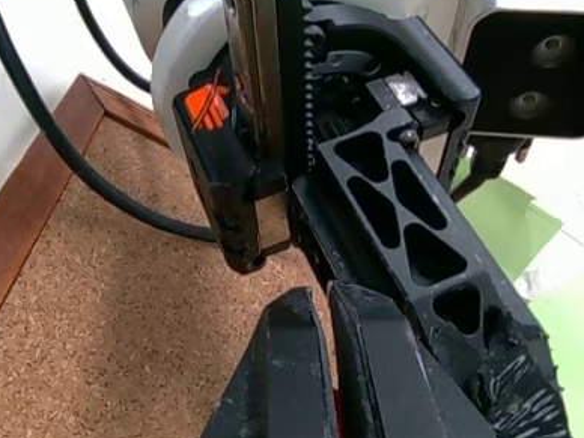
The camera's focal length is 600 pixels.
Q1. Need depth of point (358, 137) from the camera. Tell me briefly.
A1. About 0.116 m from the camera.

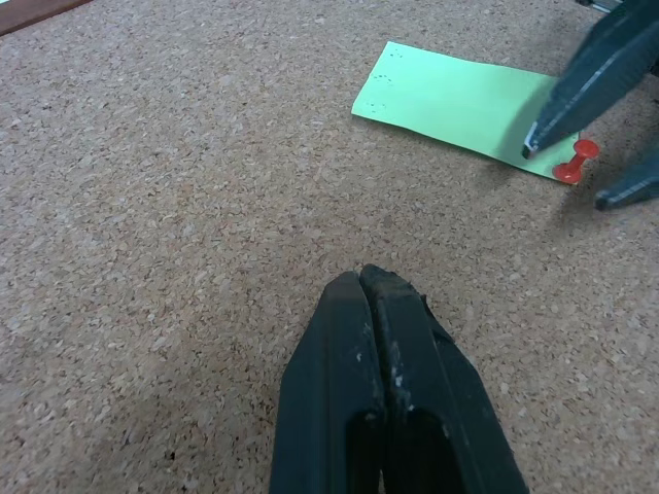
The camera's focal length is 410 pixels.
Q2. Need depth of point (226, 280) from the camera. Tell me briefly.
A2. About 0.107 m from the camera.

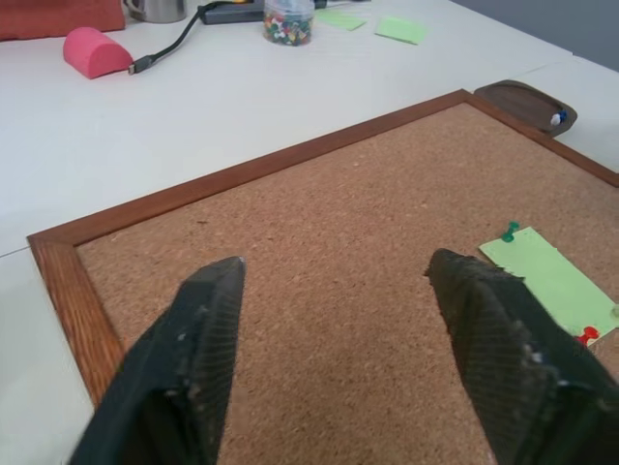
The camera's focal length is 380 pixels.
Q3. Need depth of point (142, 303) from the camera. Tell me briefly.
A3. About 0.184 m from the camera.

